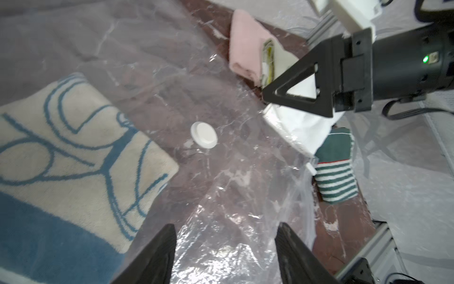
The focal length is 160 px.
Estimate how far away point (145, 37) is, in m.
0.31
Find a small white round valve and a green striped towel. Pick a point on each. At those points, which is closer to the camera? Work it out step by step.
Small white round valve: pixel (204, 134), depth ≈ 30.8 cm
Green striped towel: pixel (334, 176), depth ≈ 42.1 cm
Comparison: 30.8 < 42.1
Closer to the camera: small white round valve
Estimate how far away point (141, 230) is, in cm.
22.6
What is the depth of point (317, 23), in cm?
65.9
